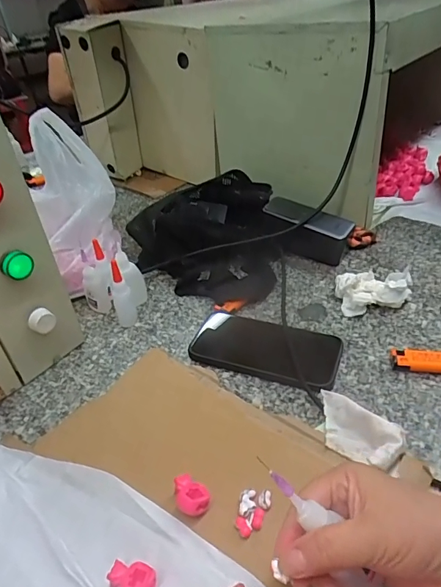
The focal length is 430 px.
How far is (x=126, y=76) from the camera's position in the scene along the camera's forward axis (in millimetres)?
826

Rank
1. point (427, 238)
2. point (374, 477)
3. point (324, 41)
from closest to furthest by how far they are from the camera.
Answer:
1. point (374, 477)
2. point (324, 41)
3. point (427, 238)

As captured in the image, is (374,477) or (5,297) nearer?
(374,477)

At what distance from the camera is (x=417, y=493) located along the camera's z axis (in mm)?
262

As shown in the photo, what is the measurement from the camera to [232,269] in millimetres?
635

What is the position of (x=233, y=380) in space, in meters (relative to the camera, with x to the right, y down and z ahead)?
(0.013, 0.094, 0.466)

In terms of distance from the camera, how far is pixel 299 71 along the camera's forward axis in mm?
637

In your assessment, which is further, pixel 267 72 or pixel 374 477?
pixel 267 72

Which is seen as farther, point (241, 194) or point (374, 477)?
point (241, 194)

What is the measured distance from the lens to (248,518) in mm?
334

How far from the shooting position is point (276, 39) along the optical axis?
627 millimetres

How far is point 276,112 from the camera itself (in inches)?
29.37

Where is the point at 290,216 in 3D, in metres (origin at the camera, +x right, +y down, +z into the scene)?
(0.102, -0.113, 0.633)

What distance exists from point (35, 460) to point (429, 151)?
884 mm

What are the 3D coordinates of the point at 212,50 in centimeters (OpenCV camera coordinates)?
(-1.4, -40.4, 71.8)

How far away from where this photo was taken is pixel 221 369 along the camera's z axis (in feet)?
1.574

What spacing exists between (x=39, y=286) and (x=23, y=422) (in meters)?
0.141

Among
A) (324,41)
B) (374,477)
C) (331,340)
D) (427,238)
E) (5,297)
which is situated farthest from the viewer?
(427,238)

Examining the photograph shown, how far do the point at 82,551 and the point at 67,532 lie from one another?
0.065 feet

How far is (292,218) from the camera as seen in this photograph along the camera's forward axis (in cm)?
62.7

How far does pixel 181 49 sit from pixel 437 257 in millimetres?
558

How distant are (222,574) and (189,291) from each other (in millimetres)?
355

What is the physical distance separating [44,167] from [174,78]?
0.336 m
